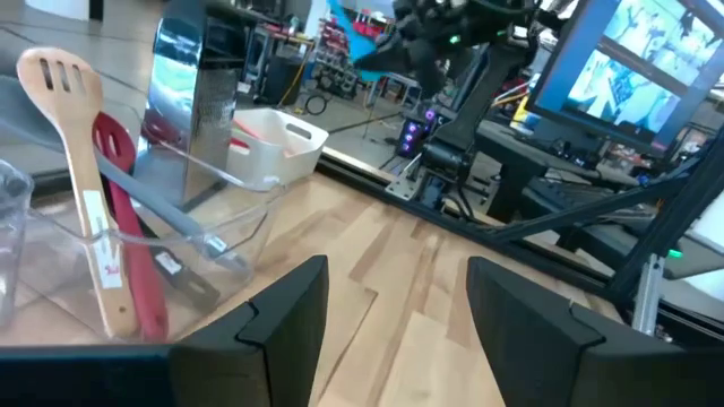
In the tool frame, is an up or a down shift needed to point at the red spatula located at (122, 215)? To aim directly at the red spatula located at (122, 215), the end effector must shift, in its own frame, down.
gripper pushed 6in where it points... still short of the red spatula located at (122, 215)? Yes
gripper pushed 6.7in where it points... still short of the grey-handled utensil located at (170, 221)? Yes
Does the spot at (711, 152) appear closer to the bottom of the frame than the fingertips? No.
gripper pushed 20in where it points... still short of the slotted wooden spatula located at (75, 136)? No
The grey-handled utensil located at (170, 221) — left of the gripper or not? Yes
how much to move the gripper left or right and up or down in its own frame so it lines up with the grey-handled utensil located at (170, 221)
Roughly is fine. To center the grey-handled utensil located at (170, 221) on the tool axis, the gripper moves 20cm to the left and 8cm down.
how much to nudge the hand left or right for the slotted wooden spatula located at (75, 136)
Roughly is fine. The side offset from the fingertips to the slotted wooden spatula located at (75, 136) works out to 27cm to the left.
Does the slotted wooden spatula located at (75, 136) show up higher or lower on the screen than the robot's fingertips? In the image, the slotted wooden spatula located at (75, 136) appears higher than the robot's fingertips.
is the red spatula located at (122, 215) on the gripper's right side No
